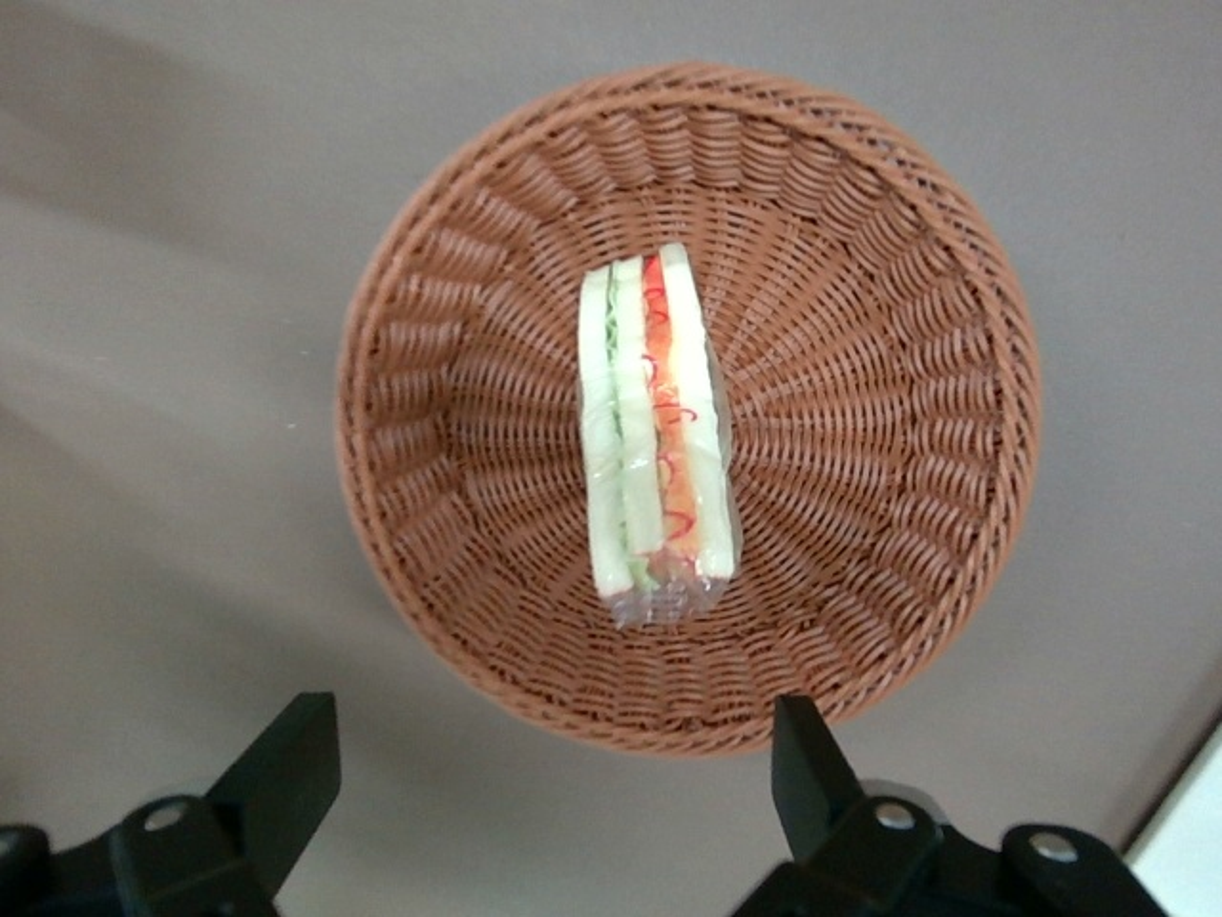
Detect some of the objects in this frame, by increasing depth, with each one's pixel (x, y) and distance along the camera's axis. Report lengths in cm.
- wrapped sandwich: [665, 533], 24.6 cm
- brown wicker basket: [873, 337], 33.1 cm

